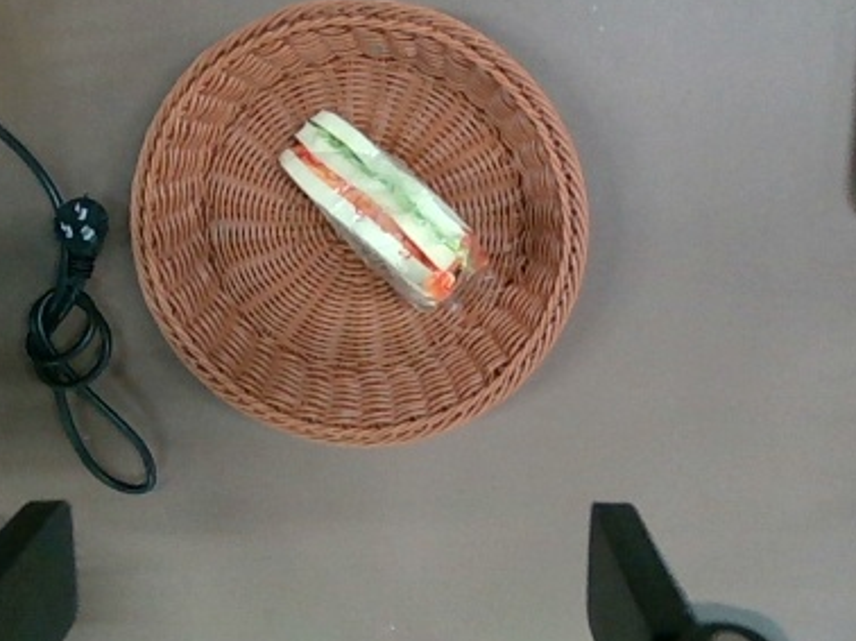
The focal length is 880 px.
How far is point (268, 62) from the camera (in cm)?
55.9
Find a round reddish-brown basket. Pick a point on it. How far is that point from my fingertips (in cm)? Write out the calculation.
Where the fingertips would meet: at (339, 515), depth: about 16.3 cm
Round reddish-brown basket: at (241, 313), depth: about 61.8 cm
Forward = object depth - fingertip depth = 61.8 - 16.3 = 45.5 cm
Right of the fingertips: about -10.3 cm
Down from the fingertips: about 0.3 cm
Total distance = sqrt(forward^2 + right^2 + down^2) = sqrt(45.5^2 + (-10.3)^2 + 0.3^2) = 46.7 cm
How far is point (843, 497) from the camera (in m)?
0.653
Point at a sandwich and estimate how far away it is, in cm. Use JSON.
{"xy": [379, 211], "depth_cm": 51.6}
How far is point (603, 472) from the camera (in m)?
0.655
